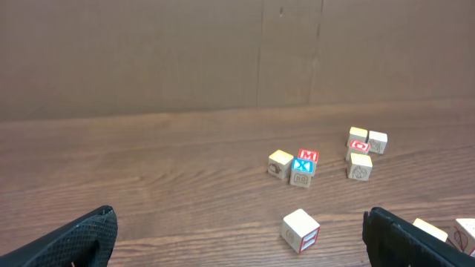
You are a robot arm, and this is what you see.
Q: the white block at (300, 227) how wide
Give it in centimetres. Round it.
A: about 5 centimetres
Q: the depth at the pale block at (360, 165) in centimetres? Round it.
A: about 37 centimetres
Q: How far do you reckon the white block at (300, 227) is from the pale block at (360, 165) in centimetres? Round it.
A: about 17 centimetres
